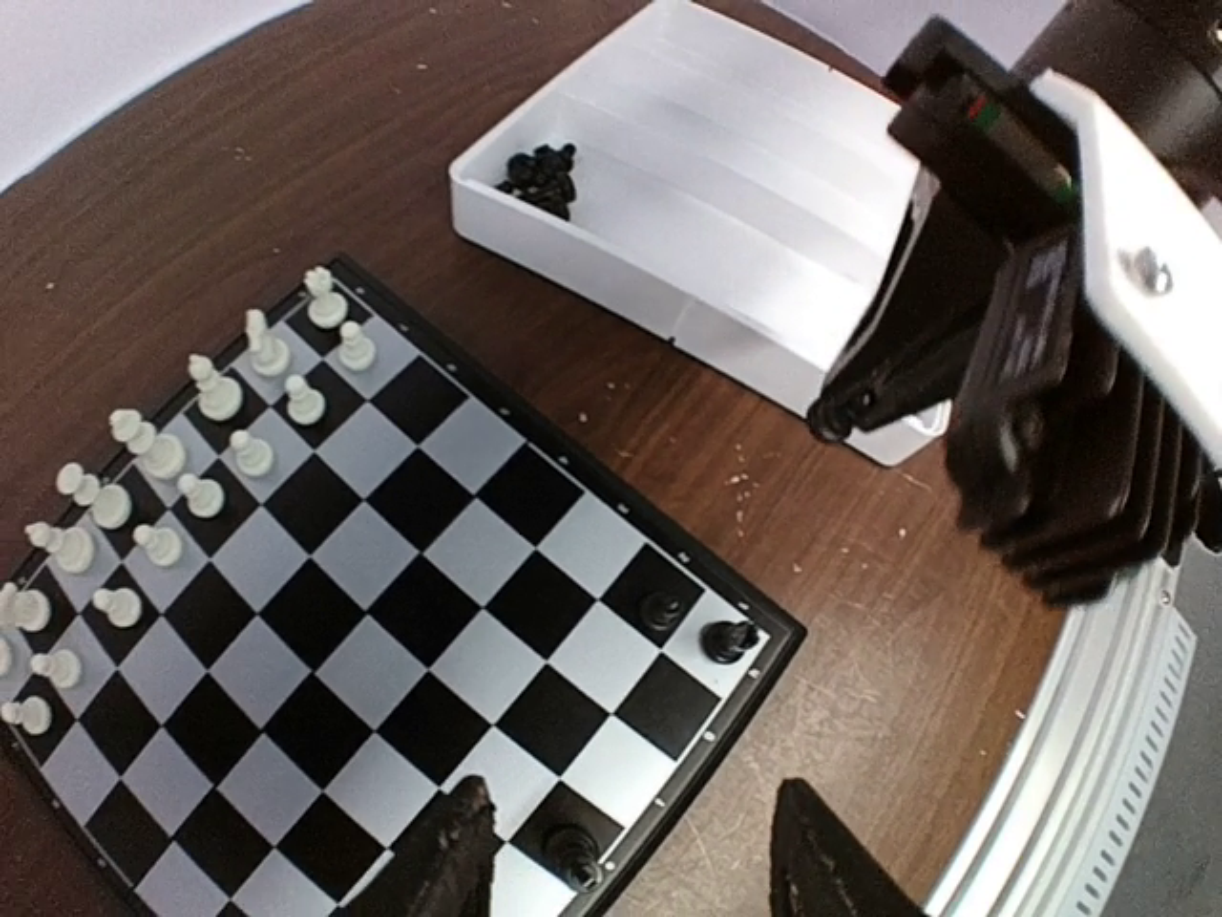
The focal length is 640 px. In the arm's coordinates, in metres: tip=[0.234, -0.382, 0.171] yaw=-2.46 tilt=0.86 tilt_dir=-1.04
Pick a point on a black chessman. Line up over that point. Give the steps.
Black chessman: at (663, 610)
Going straight down, the gripper lands at: (566, 774)
Gap right in the image ≈ 0.035 m
Gap up in the image ≈ 0.064 m
Image right, in the arm's axes = (cos(yaw), sin(yaw)) = (cos(-2.46), sin(-2.46)) = (-0.777, -0.630)
Image up, in the arm's axes = (-sin(yaw), cos(yaw)) = (0.630, -0.777)
Move = gap right × image right + gap up × image up = 0.035 × (-0.777, -0.630) + 0.064 × (0.630, -0.777) = (0.013, -0.072) m
New position = tip + move = (0.234, -0.382) + (0.013, -0.072) = (0.247, -0.454) m
Distance to move = √(0.013² + (-0.072)²) = 0.073 m
Lined up already (within 0.02 m)? 0.073 ≥ 0.02, so no
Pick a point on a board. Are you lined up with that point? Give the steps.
Board: at (401, 616)
Going straight down, the gripper lands at: (566, 774)
Gap right in the image ≈ -0.064 m
Gap up in the image ≈ 0.056 m
Image right, in the arm's axes = (cos(yaw), sin(yaw)) = (cos(-2.46), sin(-2.46)) = (-0.777, -0.630)
Image up, in the arm's axes = (-sin(yaw), cos(yaw)) = (0.630, -0.777)
Move = gap right × image right + gap up × image up = -0.064 × (-0.777, -0.630) + 0.056 × (0.630, -0.777) = (0.085, -0.003) m
New position = tip + move = (0.234, -0.382) + (0.085, -0.003) = (0.319, -0.385) m
Distance to move = √(0.085² + (-0.003)²) = 0.085 m
Lined up (within 0.02 m)? 0.085 ≥ 0.02, so no
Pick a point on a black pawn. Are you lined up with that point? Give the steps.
Black pawn: at (728, 640)
Going straight down, the gripper lands at: (566, 774)
Gap right in the image ≈ 0.058 m
Gap up in the image ≈ 0.051 m
Image right, in the arm's axes = (cos(yaw), sin(yaw)) = (cos(-2.46), sin(-2.46)) = (-0.777, -0.630)
Image up, in the arm's axes = (-sin(yaw), cos(yaw)) = (0.630, -0.777)
Move = gap right × image right + gap up × image up = 0.058 × (-0.777, -0.630) + 0.051 × (0.630, -0.777) = (-0.013, -0.076) m
New position = tip + move = (0.234, -0.382) + (-0.013, -0.076) = (0.221, -0.458) m
Distance to move = √((-0.013)² + (-0.076)²) = 0.077 m
Lined up (within 0.02 m)? 0.077 ≥ 0.02, so no
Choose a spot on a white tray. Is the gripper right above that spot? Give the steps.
White tray: at (745, 180)
Going straight down, the gripper lands at: (566, 774)
Gap right in the image ≈ 0.084 m
Gap up in the image ≈ 0.300 m
Image right, in the arm's axes = (cos(yaw), sin(yaw)) = (cos(-2.46), sin(-2.46)) = (-0.777, -0.630)
Image up, in the arm's axes = (-sin(yaw), cos(yaw)) = (0.630, -0.777)
Move = gap right × image right + gap up × image up = 0.084 × (-0.777, -0.630) + 0.300 × (0.630, -0.777) = (0.124, -0.286) m
New position = tip + move = (0.234, -0.382) + (0.124, -0.286) = (0.358, -0.668) m
Distance to move = √(0.124² + (-0.286)²) = 0.312 m
Lined up (within 0.02 m)? 0.312 ≥ 0.02, so no
